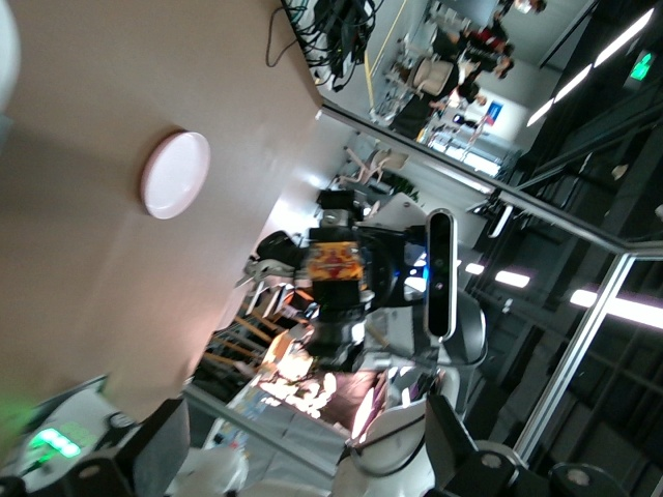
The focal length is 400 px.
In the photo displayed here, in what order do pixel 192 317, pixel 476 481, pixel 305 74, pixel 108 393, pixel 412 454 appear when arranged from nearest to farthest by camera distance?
pixel 476 481, pixel 412 454, pixel 108 393, pixel 305 74, pixel 192 317

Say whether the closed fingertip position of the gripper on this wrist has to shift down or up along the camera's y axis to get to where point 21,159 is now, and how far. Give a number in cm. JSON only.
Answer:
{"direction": "up", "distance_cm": 17.8}

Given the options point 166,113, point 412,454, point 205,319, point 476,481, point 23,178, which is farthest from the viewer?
point 205,319

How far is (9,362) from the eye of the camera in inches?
25.13

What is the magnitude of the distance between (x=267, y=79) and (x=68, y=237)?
2.010ft

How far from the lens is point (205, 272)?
1222 millimetres

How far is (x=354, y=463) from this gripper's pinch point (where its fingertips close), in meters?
0.373

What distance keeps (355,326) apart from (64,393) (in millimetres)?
801

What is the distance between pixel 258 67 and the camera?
934mm

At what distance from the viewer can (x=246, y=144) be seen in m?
1.066

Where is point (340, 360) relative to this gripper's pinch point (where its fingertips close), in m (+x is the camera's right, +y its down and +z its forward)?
(0.015, 0.024, 0.155)

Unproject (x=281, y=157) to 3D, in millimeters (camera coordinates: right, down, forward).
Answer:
(-183, -324, 1368)

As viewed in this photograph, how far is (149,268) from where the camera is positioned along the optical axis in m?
0.905

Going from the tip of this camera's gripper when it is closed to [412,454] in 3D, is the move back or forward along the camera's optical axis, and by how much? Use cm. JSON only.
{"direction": "forward", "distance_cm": 29.9}

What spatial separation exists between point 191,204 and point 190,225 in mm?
65

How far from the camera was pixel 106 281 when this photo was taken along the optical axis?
0.773 m

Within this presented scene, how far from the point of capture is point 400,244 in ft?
1.126

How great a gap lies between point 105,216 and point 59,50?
0.284m

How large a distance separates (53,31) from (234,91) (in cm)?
45.1

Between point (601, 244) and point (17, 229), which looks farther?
point (601, 244)

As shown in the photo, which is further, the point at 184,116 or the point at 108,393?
the point at 108,393

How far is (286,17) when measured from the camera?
93.9 centimetres

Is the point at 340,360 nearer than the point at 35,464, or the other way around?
the point at 340,360

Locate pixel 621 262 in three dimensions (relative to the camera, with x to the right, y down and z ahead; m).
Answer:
(0.909, 0.030, 1.264)

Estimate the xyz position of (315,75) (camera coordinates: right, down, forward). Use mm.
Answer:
(-63, -573, 1289)

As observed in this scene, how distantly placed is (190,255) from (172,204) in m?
0.238

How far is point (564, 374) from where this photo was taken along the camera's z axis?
131.7cm
